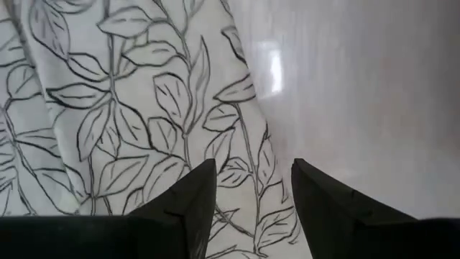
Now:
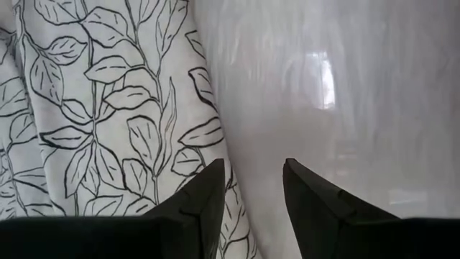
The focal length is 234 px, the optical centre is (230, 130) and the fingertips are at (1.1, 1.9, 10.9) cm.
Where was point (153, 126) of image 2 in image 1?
[182, 83]
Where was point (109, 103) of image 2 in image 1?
[130, 59]
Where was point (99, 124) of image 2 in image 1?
[118, 81]
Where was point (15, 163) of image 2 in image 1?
[16, 123]
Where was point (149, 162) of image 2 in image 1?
[178, 120]
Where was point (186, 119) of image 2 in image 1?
[223, 76]
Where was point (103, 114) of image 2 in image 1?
[123, 71]
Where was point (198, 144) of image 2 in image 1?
[236, 100]
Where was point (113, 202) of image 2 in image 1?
[136, 163]
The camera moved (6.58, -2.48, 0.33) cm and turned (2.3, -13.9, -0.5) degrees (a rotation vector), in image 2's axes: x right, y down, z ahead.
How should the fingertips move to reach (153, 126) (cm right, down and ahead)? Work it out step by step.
In image 1: (182, 83)
Lens distortion: small
With the camera's turn undone = (182, 83) rotated by (-2.3, 13.9, 0.5) degrees = (240, 93)
Shift in x = 240 - 153 = 87 px
Pixels from centre = 240 - 230 = 10 px
Depth = (focal length * move right - pixels from centre * move ahead) / shift = (234 * 6.58 - 10 * 0.33) / 87 = (1539.72 - 3.3) / 87 = 1536.42 / 87 = 17.7 cm
Right of the camera = (x - centre x) * depth / focal length = (153 - 230) * 17.7 / 234 = -5.8 cm
Down from the camera = (y - centre y) * depth / focal length = (126 - 130) * 17.7 / 234 = -0.3 cm
Offset = (right, down, depth) - fingertips = (-5.8, -0.3, 17.7) - (1.1, 1.9, 10.9) = (-6.9, -2.2, 6.8) cm
Between the fingers? no
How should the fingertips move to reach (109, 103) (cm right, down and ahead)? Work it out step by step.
In image 1: (130, 59)
Lens distortion: small
With the camera's turn undone = (130, 59) rotated by (-2.3, 13.9, 0.5) degrees = (193, 73)
Shift in x = 193 - 109 = 84 px
Pixels from centre = 193 - 230 = -37 px
Depth = (focal length * move right - pixels from centre * move ahead) / shift = (234 * 6.58 - (-37) * 0.33) / 84 = (1539.72 - (-12.21)) / 84 = 1551.93 / 84 = 18.5 cm
Right of the camera = (x - centre x) * depth / focal length = (109 - 230) * 18.5 / 234 = -9.6 cm
Down from the camera = (y - centre y) * depth / focal length = (103 - 130) * 18.5 / 234 = -2.1 cm
Offset = (right, down, depth) - fingertips = (-9.6, -2.1, 18.5) - (1.1, 1.9, 10.9) = (-10.7, -4.0, 7.6) cm
Between the fingers? no
